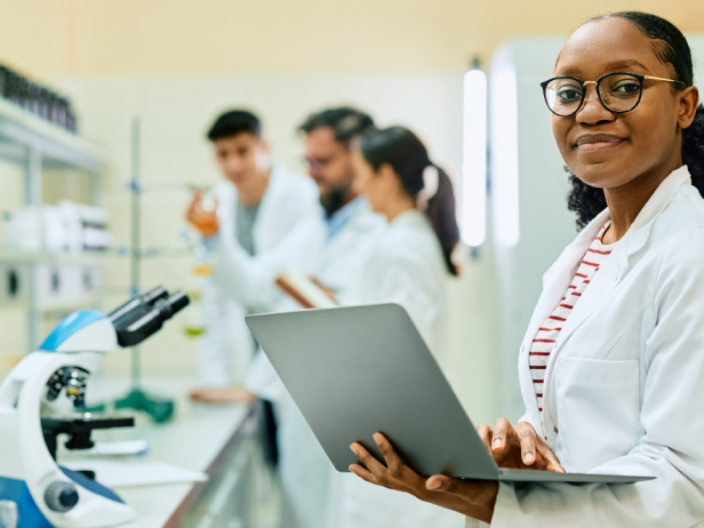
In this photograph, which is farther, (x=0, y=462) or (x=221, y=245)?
(x=221, y=245)

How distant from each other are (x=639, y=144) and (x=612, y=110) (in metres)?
0.05

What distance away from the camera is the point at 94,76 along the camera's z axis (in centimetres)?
382

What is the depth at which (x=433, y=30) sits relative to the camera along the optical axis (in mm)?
3714

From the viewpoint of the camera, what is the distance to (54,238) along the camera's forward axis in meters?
3.04

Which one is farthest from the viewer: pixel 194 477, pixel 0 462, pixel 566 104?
pixel 194 477

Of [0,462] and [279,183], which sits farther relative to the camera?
[279,183]

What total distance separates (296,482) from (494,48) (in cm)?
205

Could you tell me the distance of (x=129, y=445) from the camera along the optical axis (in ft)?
6.73

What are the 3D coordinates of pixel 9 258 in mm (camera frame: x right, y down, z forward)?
(-1076, -15, 2806)

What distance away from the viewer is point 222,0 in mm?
3795

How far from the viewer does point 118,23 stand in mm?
3820

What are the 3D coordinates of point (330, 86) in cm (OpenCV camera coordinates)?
(-9, -76, 376)

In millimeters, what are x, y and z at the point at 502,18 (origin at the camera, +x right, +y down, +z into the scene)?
(637, -1036, 3671)

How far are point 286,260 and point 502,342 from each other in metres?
0.87

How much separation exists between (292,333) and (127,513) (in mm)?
695

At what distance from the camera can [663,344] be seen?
875 millimetres

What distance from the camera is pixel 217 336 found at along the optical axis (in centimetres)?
350

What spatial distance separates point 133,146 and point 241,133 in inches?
29.8

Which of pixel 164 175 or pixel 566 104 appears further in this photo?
pixel 164 175

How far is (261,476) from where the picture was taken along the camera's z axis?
3042 mm

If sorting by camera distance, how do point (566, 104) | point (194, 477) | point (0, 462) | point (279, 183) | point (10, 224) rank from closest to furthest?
point (566, 104), point (0, 462), point (194, 477), point (10, 224), point (279, 183)

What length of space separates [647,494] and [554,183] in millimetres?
1859
